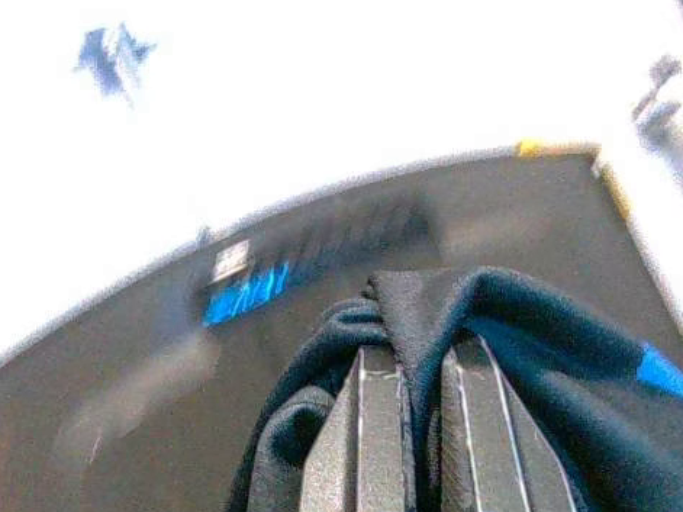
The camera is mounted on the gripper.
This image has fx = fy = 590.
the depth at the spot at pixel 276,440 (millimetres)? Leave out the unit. 85
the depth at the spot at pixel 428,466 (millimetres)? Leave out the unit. 81
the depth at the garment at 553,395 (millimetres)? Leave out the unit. 105
